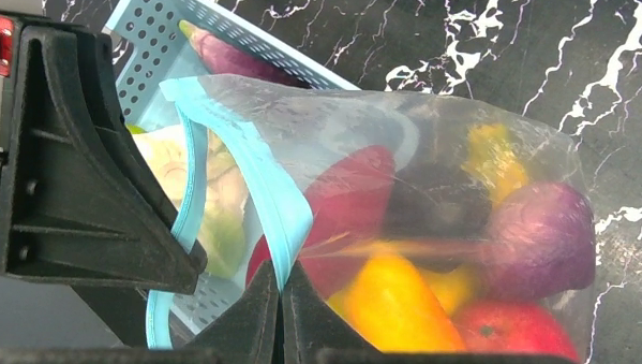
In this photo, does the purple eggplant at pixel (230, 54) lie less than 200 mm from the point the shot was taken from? no
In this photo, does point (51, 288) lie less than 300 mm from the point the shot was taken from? no
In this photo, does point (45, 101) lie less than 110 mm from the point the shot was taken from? no
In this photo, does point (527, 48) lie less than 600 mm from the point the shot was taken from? yes
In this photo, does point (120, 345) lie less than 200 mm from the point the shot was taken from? no
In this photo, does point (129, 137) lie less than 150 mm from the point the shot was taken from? no
